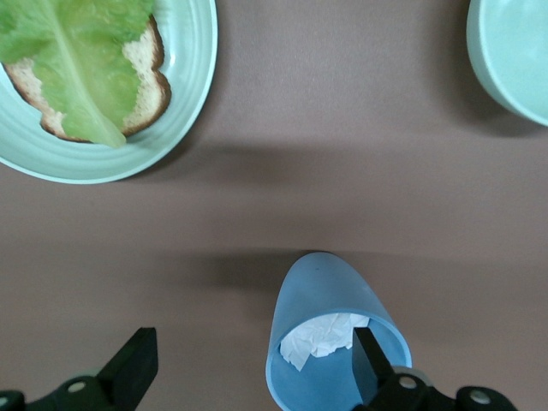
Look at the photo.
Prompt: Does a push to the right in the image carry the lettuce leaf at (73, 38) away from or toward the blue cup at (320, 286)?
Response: toward

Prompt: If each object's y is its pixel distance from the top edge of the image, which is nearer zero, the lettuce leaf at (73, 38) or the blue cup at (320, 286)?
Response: the lettuce leaf

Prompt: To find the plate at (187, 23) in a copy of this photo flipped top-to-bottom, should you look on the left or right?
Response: left

